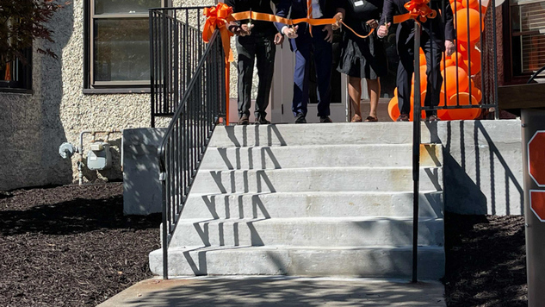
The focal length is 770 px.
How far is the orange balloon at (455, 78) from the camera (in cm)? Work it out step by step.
Opposite edges: (451, 65), (451, 95)
True size ≈ 29.0 cm
Size in the image = 95 - 65 = 30 px
Depth = focal length * true size / size in the image = 770 * 29.0 / 30 = 744.3 cm
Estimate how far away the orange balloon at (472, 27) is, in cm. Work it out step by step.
Opposite edges: (465, 8), (465, 41)
True size ≈ 34.1 cm
Size in the image = 41 - 8 = 33 px
Depth = focal length * true size / size in the image = 770 * 34.1 / 33 = 795.7 cm
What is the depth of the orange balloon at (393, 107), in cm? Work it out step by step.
Opposite edges: (391, 97), (395, 121)
True size ≈ 23.9 cm
Size in the image = sqrt((395 - 391)^2 + (121 - 97)^2) = 24 px
Depth = focal length * true size / size in the image = 770 * 23.9 / 24 = 766.8 cm
